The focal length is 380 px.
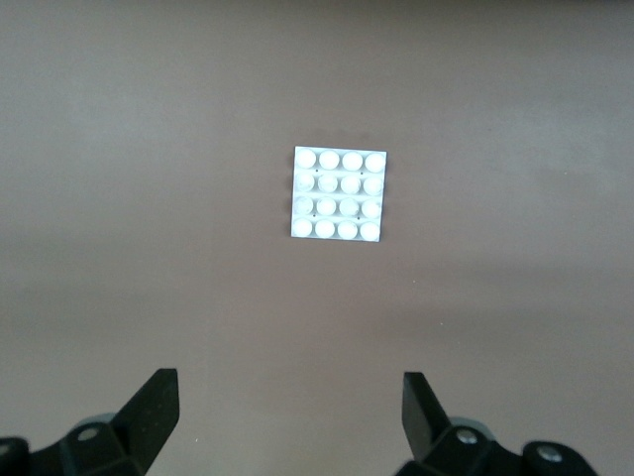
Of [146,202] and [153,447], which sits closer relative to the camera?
[153,447]

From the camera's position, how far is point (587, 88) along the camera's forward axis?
1.708 feet

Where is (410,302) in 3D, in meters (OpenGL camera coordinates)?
(0.135, -0.094, -0.570)

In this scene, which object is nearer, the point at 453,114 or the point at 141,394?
the point at 141,394

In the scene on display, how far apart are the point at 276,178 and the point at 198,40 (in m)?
0.21

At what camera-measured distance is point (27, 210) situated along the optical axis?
0.55 meters

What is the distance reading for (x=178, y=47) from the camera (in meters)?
0.51

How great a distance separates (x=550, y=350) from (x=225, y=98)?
1.988 ft

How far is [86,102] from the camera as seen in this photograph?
523mm

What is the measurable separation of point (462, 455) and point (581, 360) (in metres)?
0.62

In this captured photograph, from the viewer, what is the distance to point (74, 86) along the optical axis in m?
0.52

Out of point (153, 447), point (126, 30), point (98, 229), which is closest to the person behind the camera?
point (153, 447)

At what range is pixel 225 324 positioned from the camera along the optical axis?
57.5 centimetres

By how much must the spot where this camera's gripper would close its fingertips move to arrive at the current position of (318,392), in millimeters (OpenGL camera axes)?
(9, -177, -429)

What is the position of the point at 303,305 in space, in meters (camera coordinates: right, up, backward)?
(-0.024, -0.099, -0.571)

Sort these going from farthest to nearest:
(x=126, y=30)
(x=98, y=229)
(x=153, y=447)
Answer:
1. (x=98, y=229)
2. (x=126, y=30)
3. (x=153, y=447)

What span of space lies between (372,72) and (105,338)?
21.69 inches

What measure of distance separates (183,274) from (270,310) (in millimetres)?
139

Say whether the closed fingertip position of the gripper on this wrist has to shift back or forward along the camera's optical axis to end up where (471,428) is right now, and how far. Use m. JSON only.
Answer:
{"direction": "back", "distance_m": 0.051}

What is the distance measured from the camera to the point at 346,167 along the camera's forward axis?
0.53 metres

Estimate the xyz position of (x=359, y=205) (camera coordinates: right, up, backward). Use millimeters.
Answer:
(56, 48, -544)

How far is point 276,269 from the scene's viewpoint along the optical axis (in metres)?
0.56

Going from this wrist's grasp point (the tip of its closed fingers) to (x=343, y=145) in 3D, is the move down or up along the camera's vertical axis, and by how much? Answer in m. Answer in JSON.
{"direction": "up", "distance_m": 0.191}

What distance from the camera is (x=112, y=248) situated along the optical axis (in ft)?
1.82

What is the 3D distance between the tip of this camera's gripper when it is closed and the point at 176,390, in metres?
0.13

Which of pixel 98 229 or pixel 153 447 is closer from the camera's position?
pixel 153 447

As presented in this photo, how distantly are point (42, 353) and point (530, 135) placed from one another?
78.9cm
